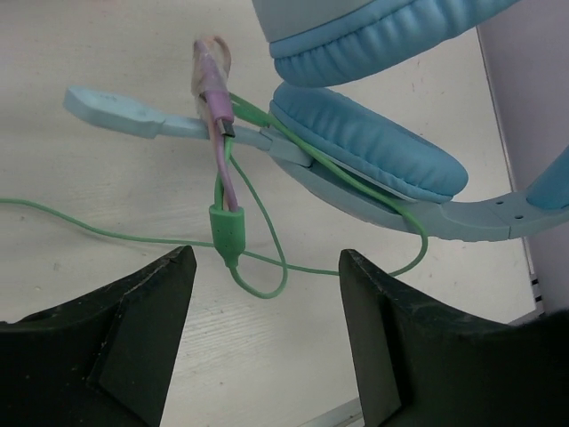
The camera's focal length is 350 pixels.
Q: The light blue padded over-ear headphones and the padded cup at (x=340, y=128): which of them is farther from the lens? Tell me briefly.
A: I think the padded cup.
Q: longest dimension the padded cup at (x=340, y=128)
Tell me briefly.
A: Roughly 4.1 in.
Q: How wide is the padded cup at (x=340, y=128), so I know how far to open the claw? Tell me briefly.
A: Best guess: 1.1 in.
